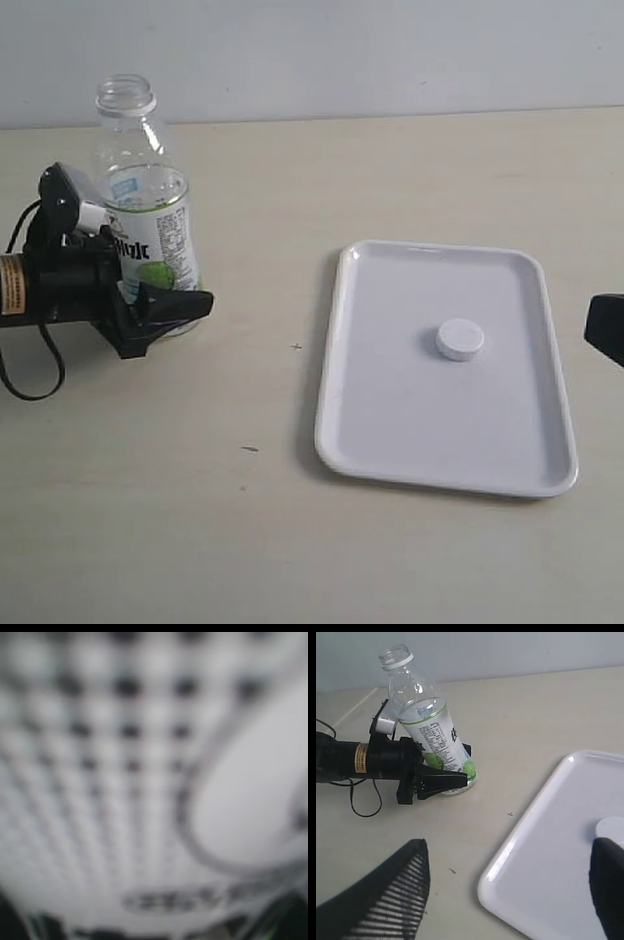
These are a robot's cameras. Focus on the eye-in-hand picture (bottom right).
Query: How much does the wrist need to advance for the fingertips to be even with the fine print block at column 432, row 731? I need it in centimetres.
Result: 30.6 cm
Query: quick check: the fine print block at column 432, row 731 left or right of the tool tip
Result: left
